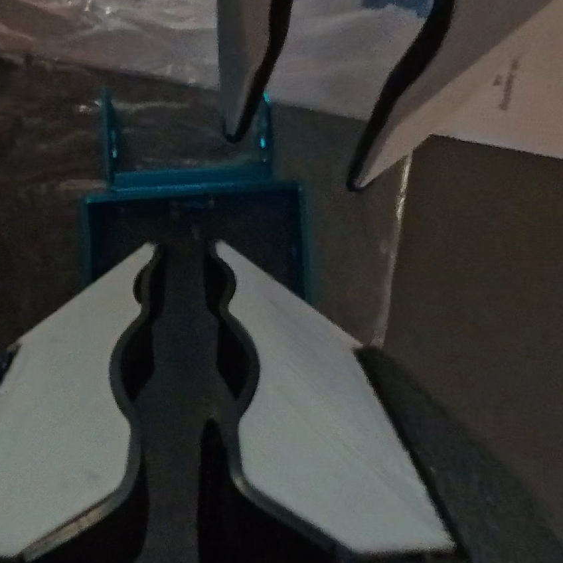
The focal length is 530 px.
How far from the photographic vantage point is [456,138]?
0.17 metres

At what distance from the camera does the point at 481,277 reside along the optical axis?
0.17 meters

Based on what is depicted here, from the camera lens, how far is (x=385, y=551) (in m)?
0.07

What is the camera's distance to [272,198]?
0.15 metres
